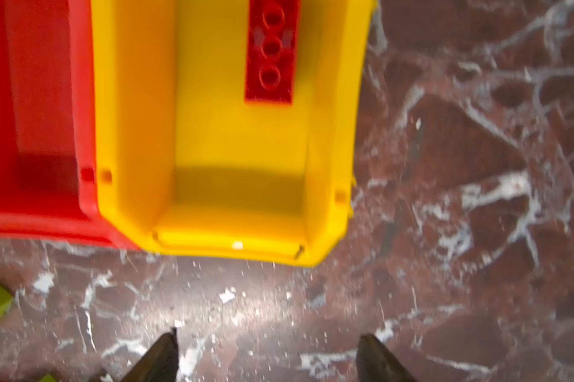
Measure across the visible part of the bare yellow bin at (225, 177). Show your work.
True size ~ 11.8 cm
Edges: (95, 110), (356, 110)
Size in the image = 356 - 95 = 261 px
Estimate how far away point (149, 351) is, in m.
0.082
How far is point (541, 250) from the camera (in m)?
0.210
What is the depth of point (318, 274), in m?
0.220
